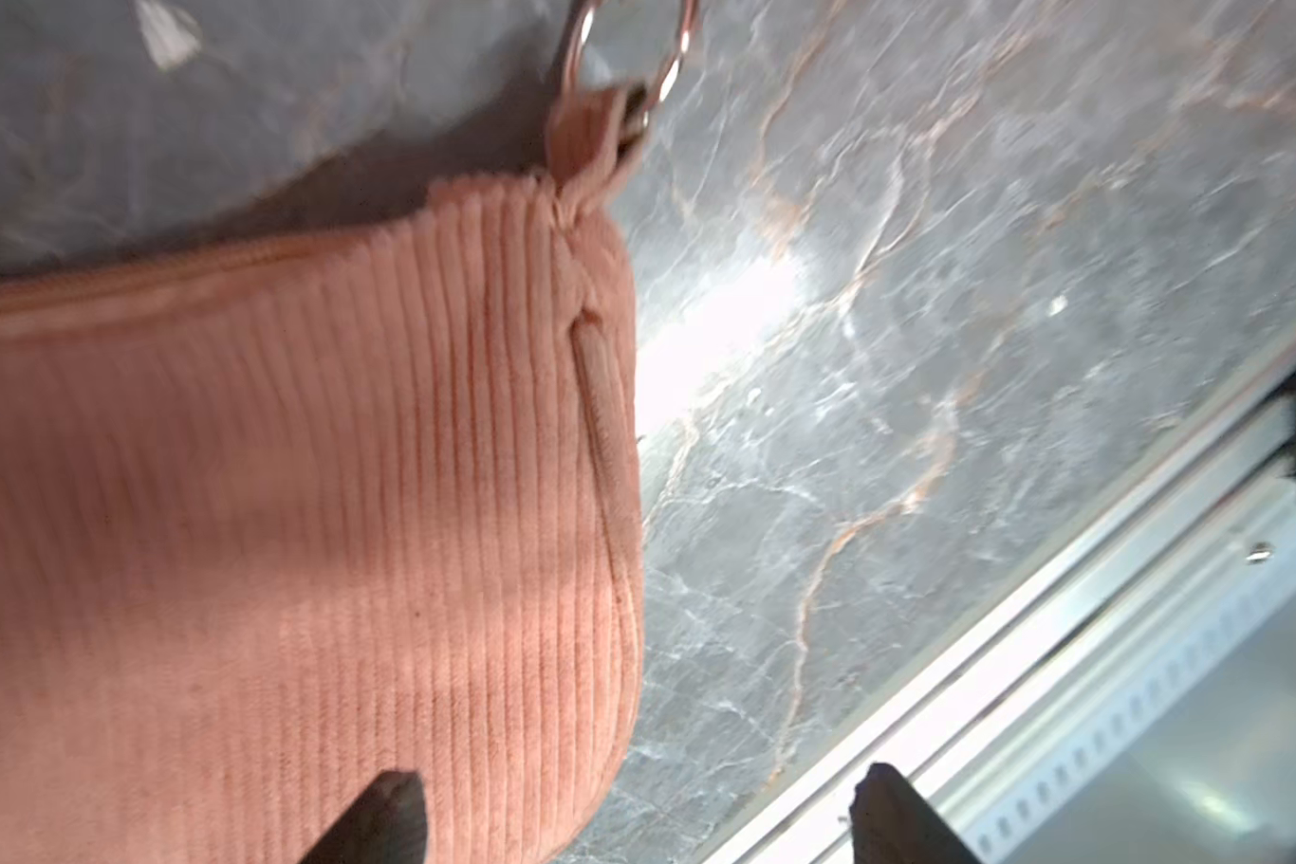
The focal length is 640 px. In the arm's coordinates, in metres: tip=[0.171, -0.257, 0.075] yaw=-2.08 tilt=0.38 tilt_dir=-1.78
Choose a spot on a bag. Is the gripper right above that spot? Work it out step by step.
Bag: at (183, 541)
Where the gripper would land: (559, 618)
Offset right in the image ≈ -0.062 m
Offset up in the image ≈ 0.027 m
Image right, in the arm's axes = (cos(yaw), sin(yaw)) = (cos(-2.08), sin(-2.08)) = (-0.487, -0.873)
Image up, in the arm's axes = (-sin(yaw), cos(yaw)) = (0.873, -0.487)
Move = offset right × image right + offset up × image up = -0.062 × (-0.487, -0.873) + 0.027 × (0.873, -0.487) = (0.054, 0.041) m
Goal = tip + move = (0.171, -0.257) + (0.054, 0.041) = (0.225, -0.216) m
Distance to move = √(0.054² + 0.041²) = 0.068 m
Lined up (within 0.02 m)? 0.068 ≥ 0.02, so no
